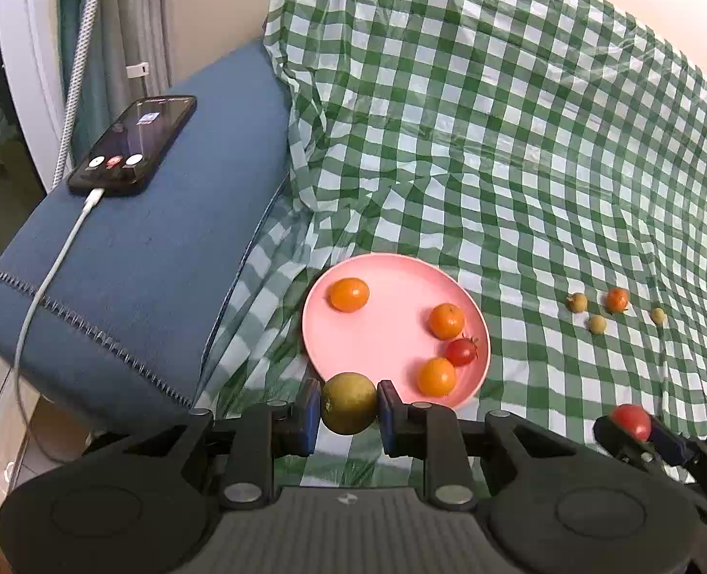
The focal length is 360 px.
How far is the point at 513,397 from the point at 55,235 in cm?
44.7

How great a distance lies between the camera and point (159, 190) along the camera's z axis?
0.247 m

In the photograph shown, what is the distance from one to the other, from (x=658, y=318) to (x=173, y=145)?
733 millimetres

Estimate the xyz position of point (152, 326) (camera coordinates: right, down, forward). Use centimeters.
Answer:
(-13.4, 2.5, 21.2)

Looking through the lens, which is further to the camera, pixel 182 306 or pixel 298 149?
pixel 298 149

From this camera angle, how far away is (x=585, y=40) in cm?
45.7

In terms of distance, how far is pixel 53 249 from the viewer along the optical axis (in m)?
0.181

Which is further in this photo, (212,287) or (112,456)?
(212,287)

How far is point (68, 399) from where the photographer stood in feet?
0.532

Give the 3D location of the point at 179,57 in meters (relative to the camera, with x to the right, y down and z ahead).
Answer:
(-0.474, -0.638, 0.755)

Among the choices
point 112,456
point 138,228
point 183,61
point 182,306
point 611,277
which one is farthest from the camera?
point 183,61

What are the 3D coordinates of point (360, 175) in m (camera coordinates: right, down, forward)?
(0.011, -0.171, 0.537)

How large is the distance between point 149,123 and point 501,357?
0.442m

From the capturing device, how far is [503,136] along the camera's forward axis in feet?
1.933

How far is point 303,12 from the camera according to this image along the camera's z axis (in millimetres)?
457

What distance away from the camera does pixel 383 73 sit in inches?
21.35

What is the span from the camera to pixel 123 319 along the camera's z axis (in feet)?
0.635

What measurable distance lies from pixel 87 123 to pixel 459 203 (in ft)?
2.530

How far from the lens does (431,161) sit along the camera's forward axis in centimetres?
57.4

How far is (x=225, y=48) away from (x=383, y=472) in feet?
3.232

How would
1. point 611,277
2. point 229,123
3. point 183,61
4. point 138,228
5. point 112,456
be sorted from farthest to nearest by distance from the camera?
1. point 183,61
2. point 611,277
3. point 229,123
4. point 138,228
5. point 112,456

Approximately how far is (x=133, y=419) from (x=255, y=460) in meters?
0.177

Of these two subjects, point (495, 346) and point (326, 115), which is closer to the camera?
point (495, 346)
